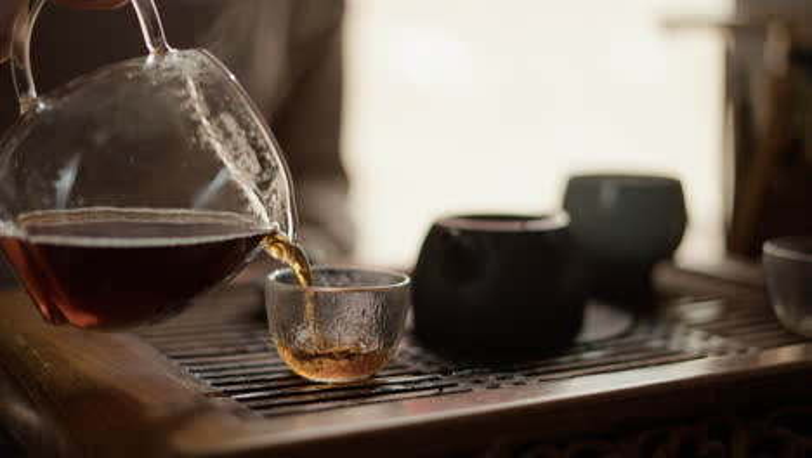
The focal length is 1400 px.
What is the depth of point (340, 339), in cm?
61.7
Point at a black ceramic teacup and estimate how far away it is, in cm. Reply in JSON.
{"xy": [498, 283], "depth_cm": 66.9}
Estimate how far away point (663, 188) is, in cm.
79.7
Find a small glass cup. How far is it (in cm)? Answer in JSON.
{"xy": [337, 321], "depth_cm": 61.6}
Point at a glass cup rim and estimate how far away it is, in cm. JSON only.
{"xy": [358, 288], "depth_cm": 61.3}
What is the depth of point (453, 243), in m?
0.680
